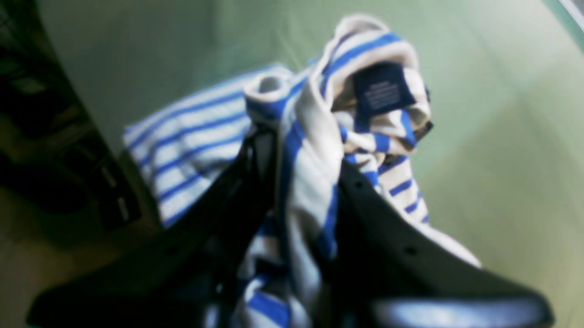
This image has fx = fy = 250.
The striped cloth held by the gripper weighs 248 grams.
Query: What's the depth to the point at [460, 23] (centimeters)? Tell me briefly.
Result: Depth: 31.4 centimetres.
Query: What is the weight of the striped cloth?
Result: 248 grams.
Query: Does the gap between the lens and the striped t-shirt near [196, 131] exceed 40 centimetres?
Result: no
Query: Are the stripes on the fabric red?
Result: No, they are blue.
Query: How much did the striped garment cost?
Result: The photo can't tell me that.
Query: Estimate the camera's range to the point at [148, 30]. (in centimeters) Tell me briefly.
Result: Approximately 26.4 centimetres.
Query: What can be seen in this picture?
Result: A dark gripper is holding a bunched-up white cloth with blue stripes above a plain greenish-grey surface.
